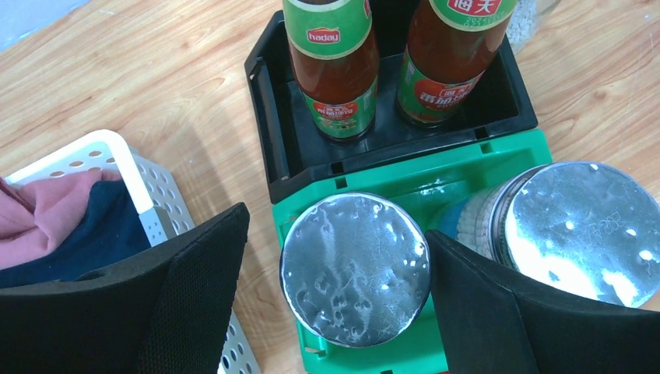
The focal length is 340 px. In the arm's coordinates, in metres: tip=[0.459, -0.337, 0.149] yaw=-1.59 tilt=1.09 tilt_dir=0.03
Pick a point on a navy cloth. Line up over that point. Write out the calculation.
Navy cloth: pixel (106, 239)
Where the gripper would land: (334, 232)
Gap right in the image ~ -0.164 m
Gap up in the image ~ -0.001 m
Image right, in the arm's axes = (cos(yaw), sin(yaw)) = (cos(-1.59), sin(-1.59)) = (-0.019, -1.000)
Image up, in the arm's axes = (-sin(yaw), cos(yaw)) = (1.000, -0.019)
Move = gap right * image right + gap up * image up = -0.164 * (-0.019, -1.000) + (-0.001) * (1.000, -0.019) = (0.002, 0.164) m
Target = tip + move = (0.459, -0.337) + (0.002, 0.164) = (0.461, -0.173) m
Length of the move = sqrt(0.002**2 + 0.164**2) = 0.164 m
Lined up already (within 0.02 m)? 0.164 >= 0.02, so no
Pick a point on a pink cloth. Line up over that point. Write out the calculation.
Pink cloth: pixel (42, 208)
Where the gripper would land: (334, 232)
Gap right in the image ~ -0.197 m
Gap up in the image ~ 0.017 m
Image right, in the arm's axes = (cos(yaw), sin(yaw)) = (cos(-1.59), sin(-1.59)) = (-0.019, -1.000)
Image up, in the arm's axes = (-sin(yaw), cos(yaw)) = (1.000, -0.019)
Move = gap right * image right + gap up * image up = -0.197 * (-0.019, -1.000) + 0.017 * (1.000, -0.019) = (0.021, 0.197) m
Target = tip + move = (0.459, -0.337) + (0.021, 0.197) = (0.480, -0.140) m
Length of the move = sqrt(0.021**2 + 0.197**2) = 0.198 m
Lined up already (within 0.02 m)? 0.198 >= 0.02, so no
